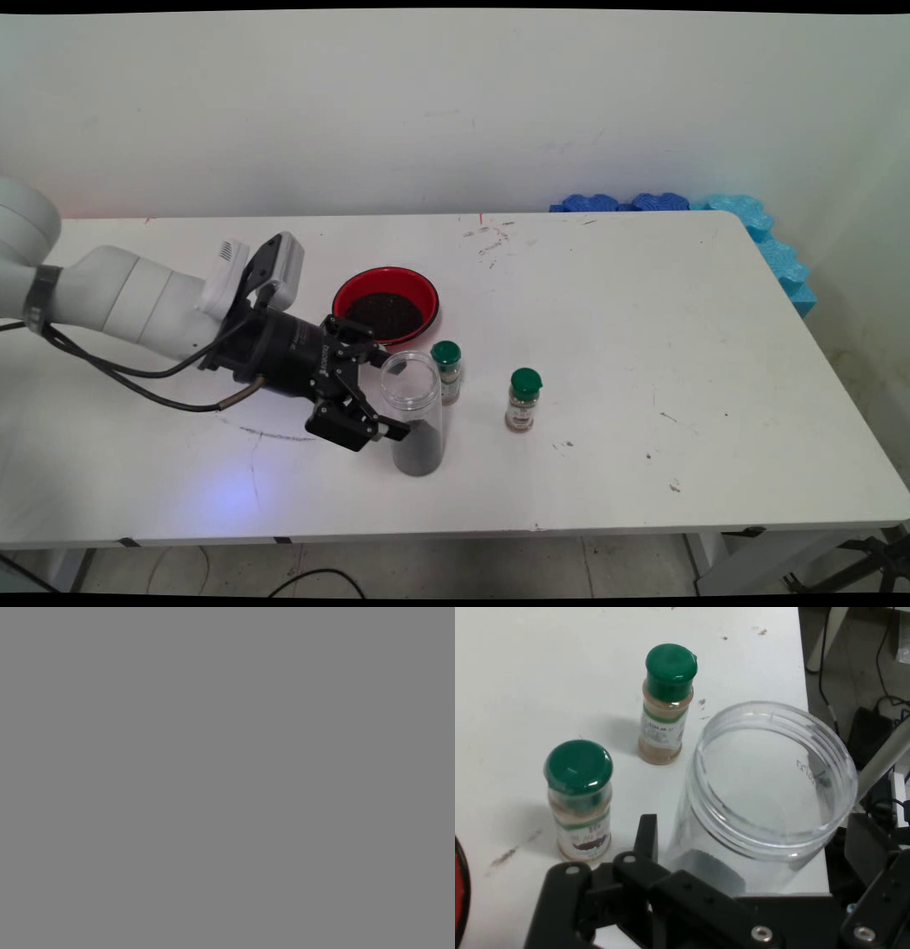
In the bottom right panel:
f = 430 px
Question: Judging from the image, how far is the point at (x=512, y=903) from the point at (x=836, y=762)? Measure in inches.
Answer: 9.2 inches

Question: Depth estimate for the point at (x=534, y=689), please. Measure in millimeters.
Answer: 397 millimeters

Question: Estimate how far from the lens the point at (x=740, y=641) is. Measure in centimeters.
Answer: 47.3 centimeters

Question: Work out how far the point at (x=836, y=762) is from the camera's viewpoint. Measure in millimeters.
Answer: 169 millimeters

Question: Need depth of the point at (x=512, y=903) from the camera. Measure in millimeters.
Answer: 293 millimeters

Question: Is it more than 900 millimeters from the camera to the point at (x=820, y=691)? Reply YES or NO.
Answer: YES

